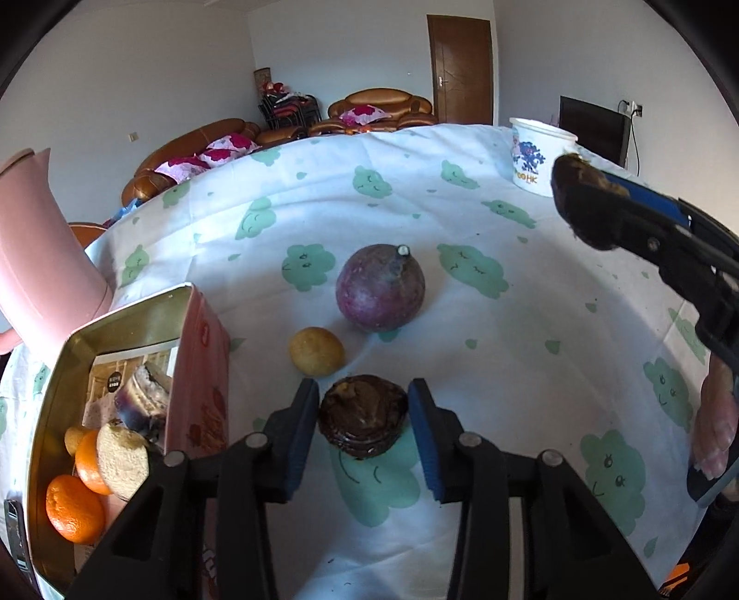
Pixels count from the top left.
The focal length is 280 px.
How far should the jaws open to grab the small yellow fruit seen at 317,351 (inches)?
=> 1.0 inches
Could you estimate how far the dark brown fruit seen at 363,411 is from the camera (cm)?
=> 10.9 centimetres
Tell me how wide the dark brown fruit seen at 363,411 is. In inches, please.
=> 1.4 inches
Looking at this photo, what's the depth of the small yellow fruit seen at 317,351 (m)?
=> 0.139 metres
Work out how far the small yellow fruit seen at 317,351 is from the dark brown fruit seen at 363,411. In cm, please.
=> 4.3 centimetres
